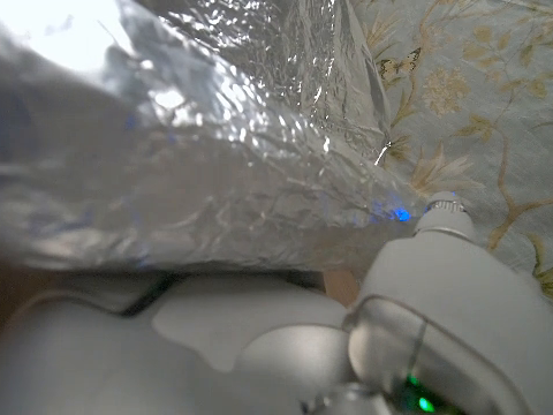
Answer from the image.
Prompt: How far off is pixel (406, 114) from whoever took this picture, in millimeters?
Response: 497 millimeters

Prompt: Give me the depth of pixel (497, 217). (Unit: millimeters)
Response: 362 millimeters

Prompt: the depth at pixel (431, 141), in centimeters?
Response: 45.1 centimeters

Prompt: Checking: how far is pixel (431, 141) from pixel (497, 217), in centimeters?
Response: 16.0 centimeters

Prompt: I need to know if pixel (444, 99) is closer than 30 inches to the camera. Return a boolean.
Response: true

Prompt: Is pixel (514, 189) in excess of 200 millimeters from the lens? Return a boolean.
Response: true

